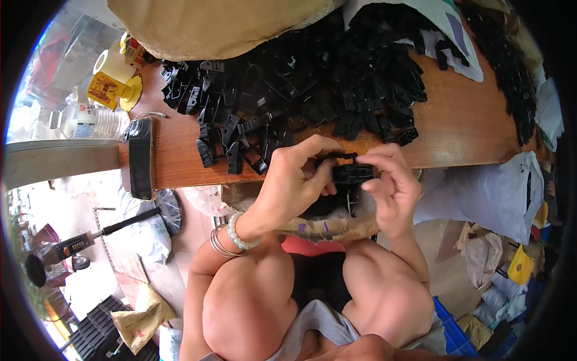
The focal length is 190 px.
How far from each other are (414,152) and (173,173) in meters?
0.427

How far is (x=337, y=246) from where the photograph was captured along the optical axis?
0.520 m

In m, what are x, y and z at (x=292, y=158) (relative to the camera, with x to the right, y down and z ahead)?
(0.006, -0.020, 0.176)

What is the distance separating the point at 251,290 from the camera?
0.176 m

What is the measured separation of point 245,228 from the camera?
0.697 feet

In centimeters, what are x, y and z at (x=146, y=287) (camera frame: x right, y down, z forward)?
(-119.1, 92.1, 102.6)

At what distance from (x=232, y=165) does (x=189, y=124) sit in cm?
11.9

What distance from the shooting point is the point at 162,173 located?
296mm

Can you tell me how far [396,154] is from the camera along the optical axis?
172 mm

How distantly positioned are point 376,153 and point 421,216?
831 millimetres

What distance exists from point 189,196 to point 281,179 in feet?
1.840

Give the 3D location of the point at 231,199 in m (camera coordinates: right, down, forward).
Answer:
(-0.100, 0.037, 0.330)

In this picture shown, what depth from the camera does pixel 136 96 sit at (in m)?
0.276

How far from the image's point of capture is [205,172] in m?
0.291

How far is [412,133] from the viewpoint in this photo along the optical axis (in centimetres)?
23.9

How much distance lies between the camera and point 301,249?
490 mm
